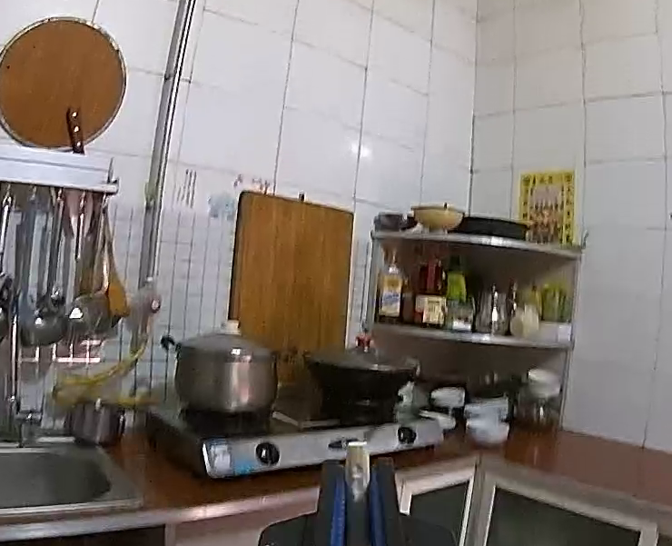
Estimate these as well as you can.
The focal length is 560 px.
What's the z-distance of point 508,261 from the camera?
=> approximately 1.996 m
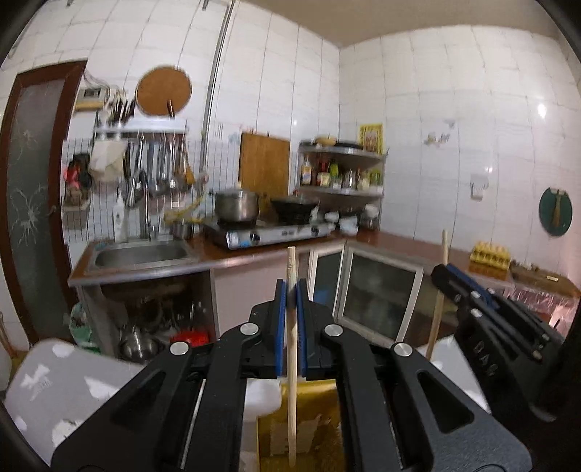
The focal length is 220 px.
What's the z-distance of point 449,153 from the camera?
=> approximately 1.315 m
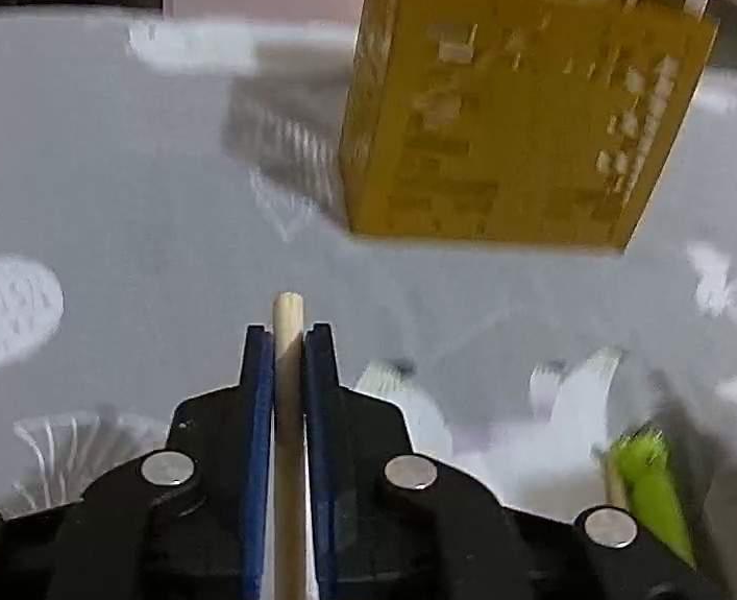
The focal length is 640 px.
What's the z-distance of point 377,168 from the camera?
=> approximately 0.275 m
